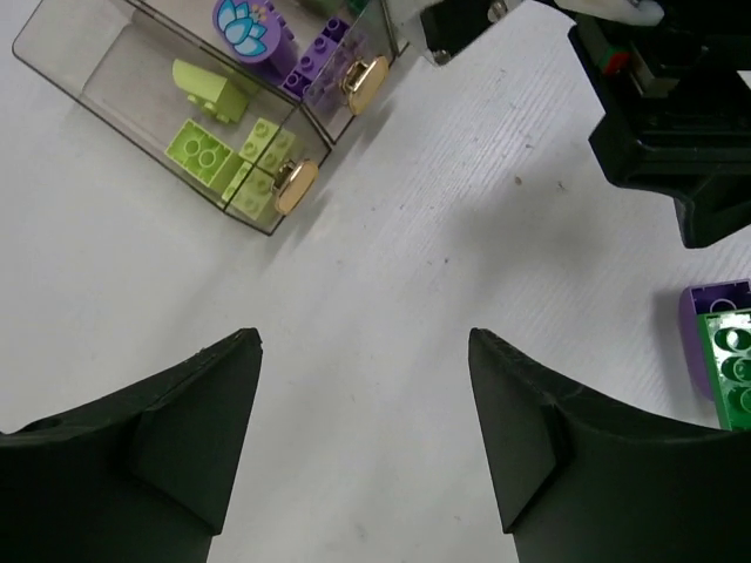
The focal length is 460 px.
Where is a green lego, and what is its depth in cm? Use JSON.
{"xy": [202, 155], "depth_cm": 32.6}
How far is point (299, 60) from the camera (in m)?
0.32
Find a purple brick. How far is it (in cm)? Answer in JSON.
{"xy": [699, 299], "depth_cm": 25.4}
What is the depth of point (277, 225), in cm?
33.1
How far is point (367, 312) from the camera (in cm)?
31.2
